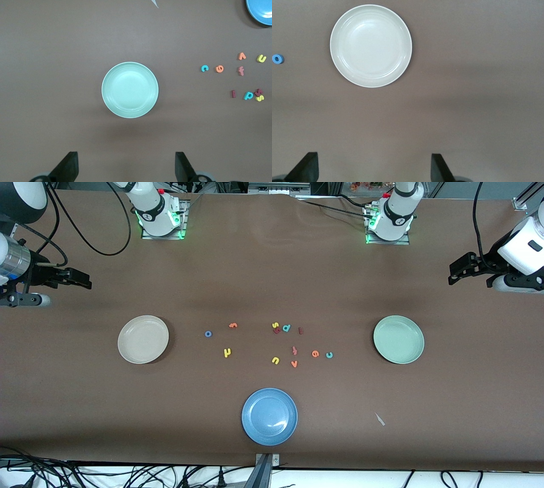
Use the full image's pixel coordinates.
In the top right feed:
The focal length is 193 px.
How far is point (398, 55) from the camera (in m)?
0.48
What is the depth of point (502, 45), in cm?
48.2
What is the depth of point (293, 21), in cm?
46.9
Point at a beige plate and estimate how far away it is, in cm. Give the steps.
Pixel: (371, 45)
Edge pixels: (371, 4), (371, 87)
Span in the image = 87 - 4 = 83 px
Real span ≈ 19.9 cm
Distance from the camera = focal length × real span / span in the image = 193 × 19.9 / 83 = 46.3 cm
